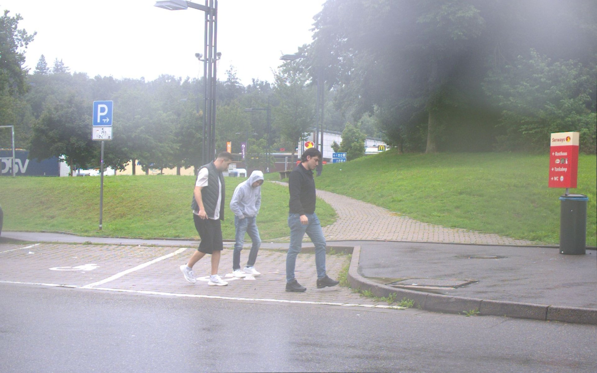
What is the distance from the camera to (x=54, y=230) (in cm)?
2558

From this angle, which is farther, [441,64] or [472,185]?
[441,64]

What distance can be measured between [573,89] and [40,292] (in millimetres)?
29770

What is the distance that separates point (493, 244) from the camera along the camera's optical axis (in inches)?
762

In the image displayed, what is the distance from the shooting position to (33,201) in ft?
100

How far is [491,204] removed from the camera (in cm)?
2745

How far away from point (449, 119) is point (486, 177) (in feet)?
63.8

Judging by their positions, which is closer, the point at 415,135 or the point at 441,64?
the point at 441,64

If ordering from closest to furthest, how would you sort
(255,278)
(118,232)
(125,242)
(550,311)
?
(550,311), (255,278), (125,242), (118,232)

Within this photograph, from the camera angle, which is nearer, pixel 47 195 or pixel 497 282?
pixel 497 282

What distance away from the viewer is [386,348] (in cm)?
929

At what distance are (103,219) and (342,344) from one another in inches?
763

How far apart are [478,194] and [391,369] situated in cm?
2130

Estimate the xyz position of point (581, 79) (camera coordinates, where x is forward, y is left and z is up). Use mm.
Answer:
(39802, -10635, 3828)

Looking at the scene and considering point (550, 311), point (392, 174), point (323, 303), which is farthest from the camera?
point (392, 174)

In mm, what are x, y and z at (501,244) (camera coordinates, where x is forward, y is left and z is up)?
(19338, -3713, -1115)

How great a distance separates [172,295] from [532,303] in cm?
474

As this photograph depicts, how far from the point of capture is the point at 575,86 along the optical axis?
131 feet

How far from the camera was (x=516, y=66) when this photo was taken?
41.7 m

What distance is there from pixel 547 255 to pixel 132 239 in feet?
32.4

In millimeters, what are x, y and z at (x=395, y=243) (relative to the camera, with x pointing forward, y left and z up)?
(19769, -1841, -1124)

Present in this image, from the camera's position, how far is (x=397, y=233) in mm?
22071

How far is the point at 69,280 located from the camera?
15.7 m
